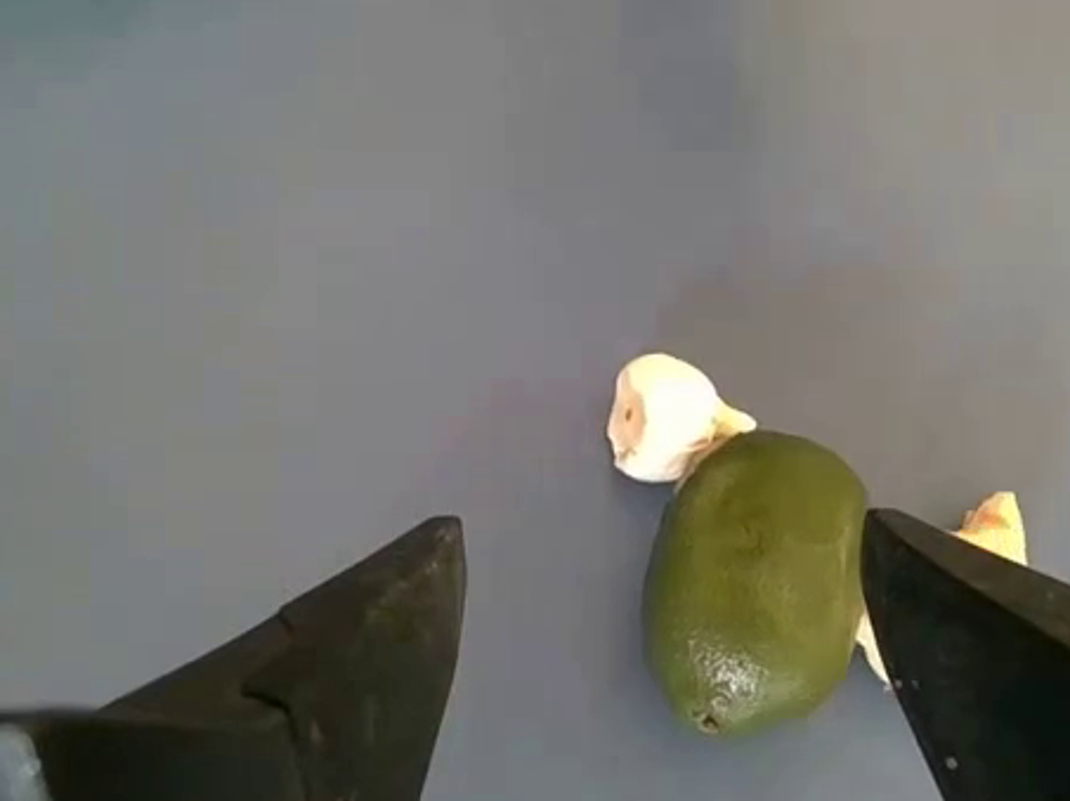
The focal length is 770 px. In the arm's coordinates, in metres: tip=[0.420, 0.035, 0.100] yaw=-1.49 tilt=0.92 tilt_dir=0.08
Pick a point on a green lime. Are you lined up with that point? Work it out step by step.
Green lime: at (752, 580)
Spot straight below the gripper: (624, 701)
Error right in the picture ≈ 0.024 m
Error up in the picture ≈ 0.014 m
Picture right, in the arm's axes = (cos(yaw), sin(yaw)) = (cos(-1.49), sin(-1.49)) = (0.081, -0.997)
Picture up, in the arm's axes = (-sin(yaw), cos(yaw)) = (0.997, 0.081)
Move = error right × picture right + error up × picture up = 0.024 × (0.081, -0.997) + 0.014 × (0.997, 0.081) = (0.016, -0.023) m
New position = tip + move = (0.420, 0.035) + (0.016, -0.023) = (0.436, 0.012) m
Length of the move = √(0.016² + (-0.023)²) = 0.028 m
Lined up (within 0.02 m)? 0.028 ≥ 0.02, so no
